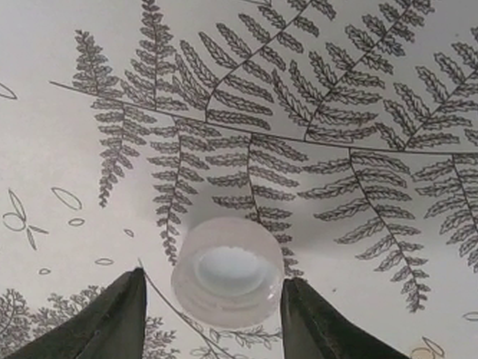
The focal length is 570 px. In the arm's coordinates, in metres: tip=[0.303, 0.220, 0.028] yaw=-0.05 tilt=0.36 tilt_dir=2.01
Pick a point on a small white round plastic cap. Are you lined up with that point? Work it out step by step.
Small white round plastic cap: pixel (227, 276)
Going straight down, the gripper lands at: (217, 271)
Offset right in the picture ≈ 0.002 m
Offset up in the picture ≈ -0.002 m
Picture right, in the arm's axes = (cos(yaw), sin(yaw)) = (cos(-0.05), sin(-0.05)) = (0.999, -0.050)
Picture up, in the arm's axes = (-sin(yaw), cos(yaw)) = (0.050, 0.999)
Move = offset right × picture right + offset up × picture up = 0.002 × (0.999, -0.050) + (-0.002) × (0.050, 0.999) = (0.002, -0.002) m
Target = tip + move = (0.303, 0.220) + (0.002, -0.002) = (0.305, 0.218) m
Distance to move = √(0.002² + (-0.002)²) = 0.003 m
Lined up (within 0.02 m)? 0.003 < 0.02, so yes
